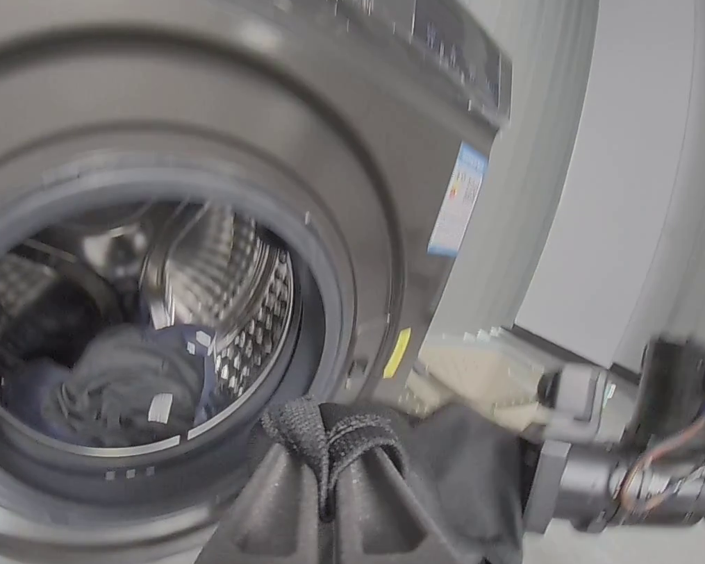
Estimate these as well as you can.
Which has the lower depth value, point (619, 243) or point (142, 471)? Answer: Looks like point (142, 471).
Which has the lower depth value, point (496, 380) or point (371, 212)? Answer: Looks like point (371, 212).
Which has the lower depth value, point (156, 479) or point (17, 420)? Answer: Looks like point (17, 420).
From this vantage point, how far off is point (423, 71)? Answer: 10.0 inches.
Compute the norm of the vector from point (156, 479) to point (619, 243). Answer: Around 102.6 inches, point to point.
